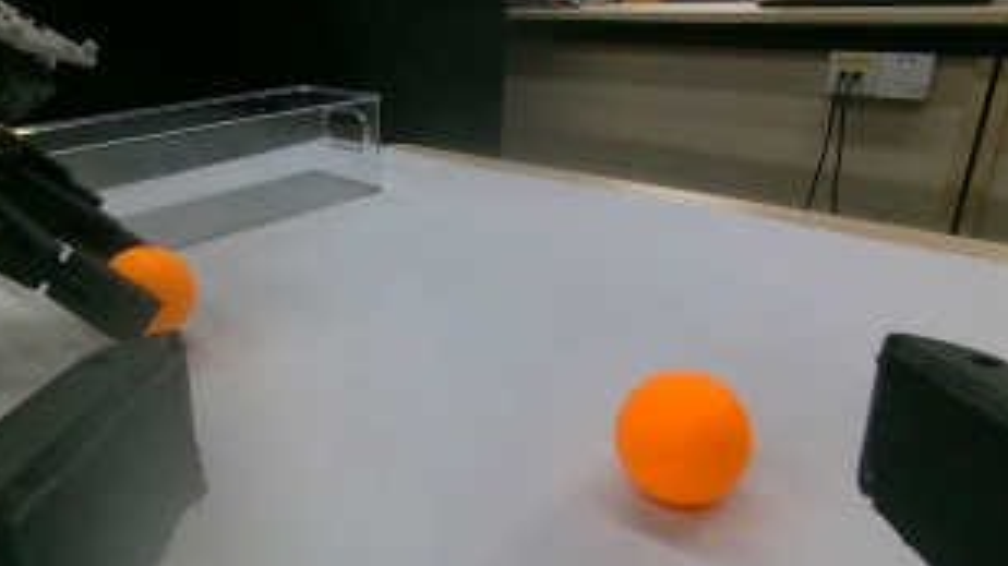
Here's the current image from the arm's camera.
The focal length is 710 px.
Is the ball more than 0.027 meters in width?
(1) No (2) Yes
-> (2) Yes
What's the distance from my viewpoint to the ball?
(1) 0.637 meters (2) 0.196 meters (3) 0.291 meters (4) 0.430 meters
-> (2) 0.196 meters
